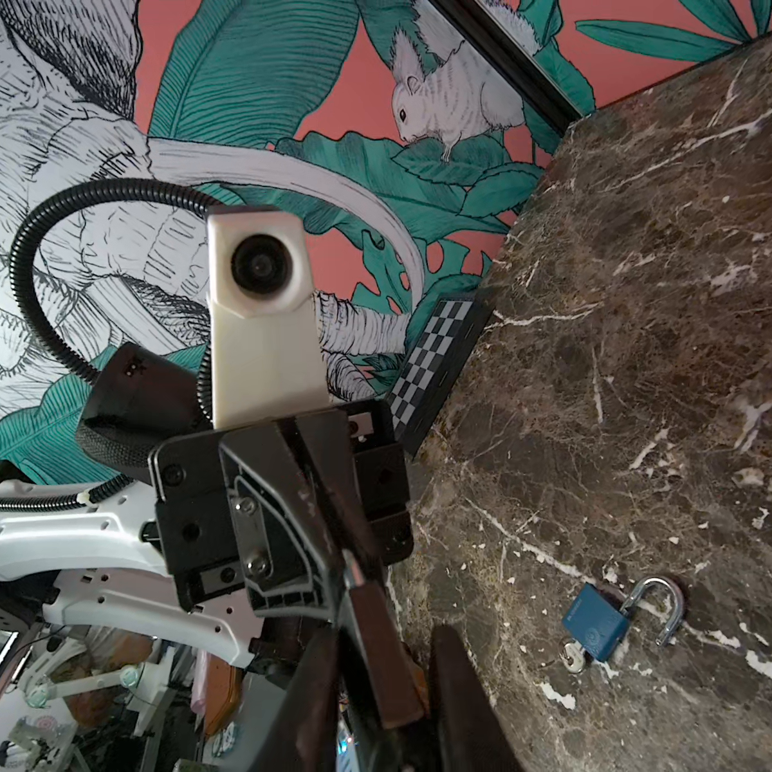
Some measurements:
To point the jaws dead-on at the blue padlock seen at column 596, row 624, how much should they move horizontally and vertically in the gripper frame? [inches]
6.1 to the right / 7.1 down
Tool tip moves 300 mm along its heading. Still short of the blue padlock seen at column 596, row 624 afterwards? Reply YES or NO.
NO
